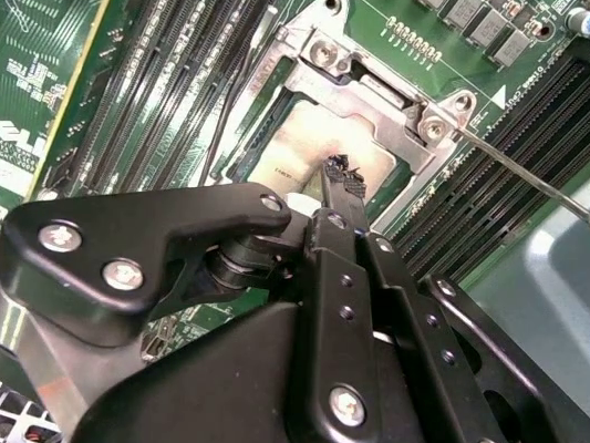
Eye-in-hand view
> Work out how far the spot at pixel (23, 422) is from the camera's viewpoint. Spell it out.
Twenty-three centimetres.
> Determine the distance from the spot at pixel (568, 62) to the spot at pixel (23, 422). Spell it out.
Thirty centimetres.
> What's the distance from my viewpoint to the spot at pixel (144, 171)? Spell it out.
Sixteen centimetres.
